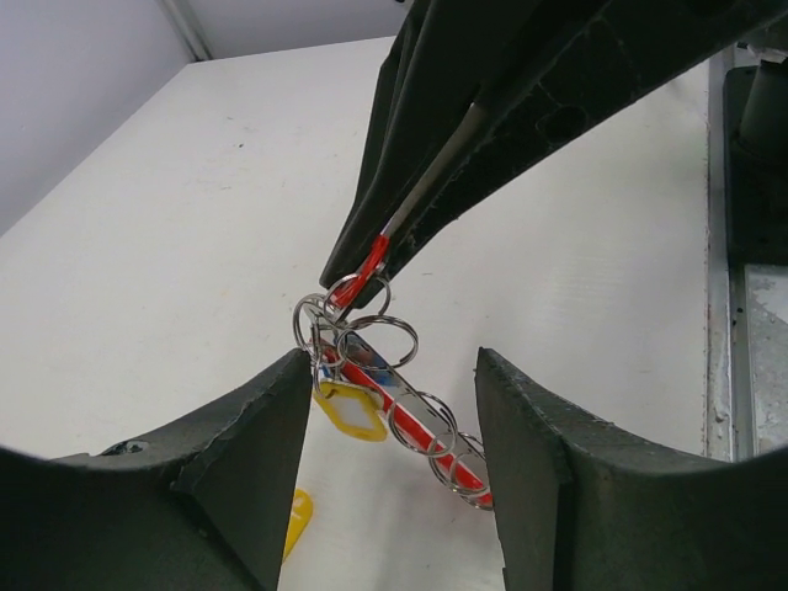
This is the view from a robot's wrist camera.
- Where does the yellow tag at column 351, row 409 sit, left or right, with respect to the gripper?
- Left
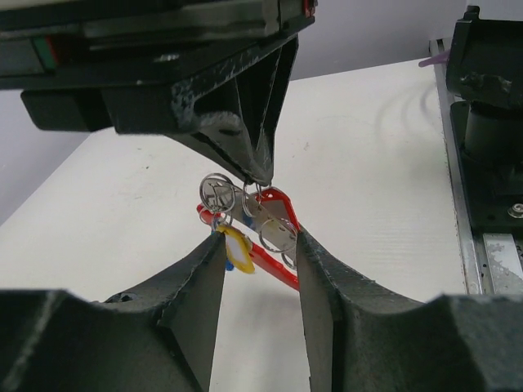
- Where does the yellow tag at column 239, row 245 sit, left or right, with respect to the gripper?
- Left
